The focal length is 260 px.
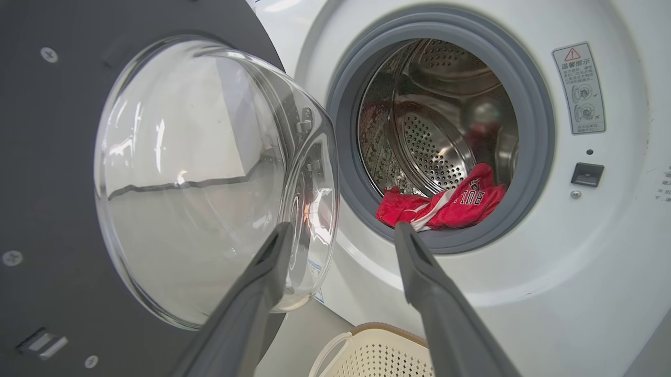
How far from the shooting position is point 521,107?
0.855 feet

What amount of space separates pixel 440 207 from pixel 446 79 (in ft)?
1.249

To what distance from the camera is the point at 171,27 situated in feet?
0.639

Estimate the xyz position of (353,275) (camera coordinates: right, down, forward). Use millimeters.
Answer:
(39, 143, 552)

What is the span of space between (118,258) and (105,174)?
0.054 metres

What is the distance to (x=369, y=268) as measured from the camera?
510mm

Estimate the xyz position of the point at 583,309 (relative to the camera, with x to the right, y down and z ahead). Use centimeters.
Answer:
(27.5, 11.1, 27.3)

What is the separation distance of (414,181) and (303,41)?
20.12 inches

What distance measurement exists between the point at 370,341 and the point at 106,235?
0.482m

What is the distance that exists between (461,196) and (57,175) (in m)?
0.455

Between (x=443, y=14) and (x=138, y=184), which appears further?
(x=443, y=14)

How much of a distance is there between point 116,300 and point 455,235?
14.90 inches

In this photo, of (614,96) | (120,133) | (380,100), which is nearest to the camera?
(120,133)

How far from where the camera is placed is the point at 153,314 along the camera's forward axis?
0.176m

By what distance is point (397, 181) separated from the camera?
0.750 metres

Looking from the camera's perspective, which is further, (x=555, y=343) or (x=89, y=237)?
(x=555, y=343)

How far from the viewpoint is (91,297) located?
5.69 inches

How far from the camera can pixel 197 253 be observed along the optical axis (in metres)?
0.197

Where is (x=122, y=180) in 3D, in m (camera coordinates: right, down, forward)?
(-0.137, -0.019, 0.162)

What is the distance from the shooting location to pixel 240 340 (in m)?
0.063

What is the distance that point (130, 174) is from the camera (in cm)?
16.6

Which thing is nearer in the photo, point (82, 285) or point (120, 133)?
point (82, 285)

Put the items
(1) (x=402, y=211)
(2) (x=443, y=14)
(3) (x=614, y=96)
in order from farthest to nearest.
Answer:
(1) (x=402, y=211) > (2) (x=443, y=14) > (3) (x=614, y=96)
